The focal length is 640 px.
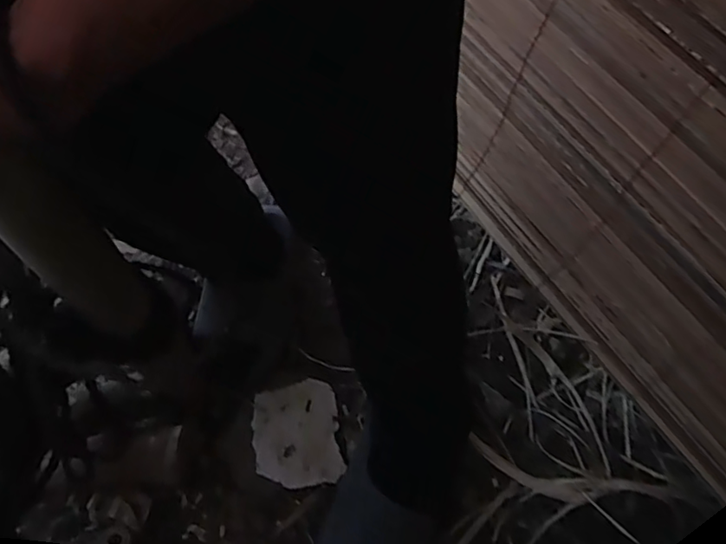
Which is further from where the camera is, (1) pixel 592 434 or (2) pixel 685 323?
(1) pixel 592 434

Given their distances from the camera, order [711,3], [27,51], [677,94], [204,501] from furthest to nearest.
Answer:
[204,501]
[677,94]
[711,3]
[27,51]

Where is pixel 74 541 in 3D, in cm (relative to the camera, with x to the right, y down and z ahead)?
(-36.6, 34.3, 81.0)

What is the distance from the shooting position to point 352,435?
2.780ft

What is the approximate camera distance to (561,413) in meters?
0.879

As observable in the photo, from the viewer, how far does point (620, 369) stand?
0.868m

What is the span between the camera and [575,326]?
91.1 cm

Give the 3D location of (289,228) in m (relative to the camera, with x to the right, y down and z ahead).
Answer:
(-0.111, -0.066, 0.966)

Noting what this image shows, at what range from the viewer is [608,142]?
70.1cm

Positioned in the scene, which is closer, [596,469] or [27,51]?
[27,51]

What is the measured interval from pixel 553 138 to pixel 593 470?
16.89 inches

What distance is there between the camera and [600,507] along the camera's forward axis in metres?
0.773

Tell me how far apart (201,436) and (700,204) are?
681 millimetres

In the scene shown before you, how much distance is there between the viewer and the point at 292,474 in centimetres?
82.9

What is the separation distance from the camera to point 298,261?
948 millimetres

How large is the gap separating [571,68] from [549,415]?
0.450 m

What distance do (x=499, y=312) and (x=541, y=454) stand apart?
8.31 inches

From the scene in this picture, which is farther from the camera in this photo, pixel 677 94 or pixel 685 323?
pixel 685 323

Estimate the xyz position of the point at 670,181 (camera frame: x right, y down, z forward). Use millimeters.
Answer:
(311, -91, 644)

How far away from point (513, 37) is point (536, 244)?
0.293 m

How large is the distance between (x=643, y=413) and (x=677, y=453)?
0.063m

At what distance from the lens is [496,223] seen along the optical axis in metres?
0.962

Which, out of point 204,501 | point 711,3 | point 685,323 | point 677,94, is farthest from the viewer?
point 204,501
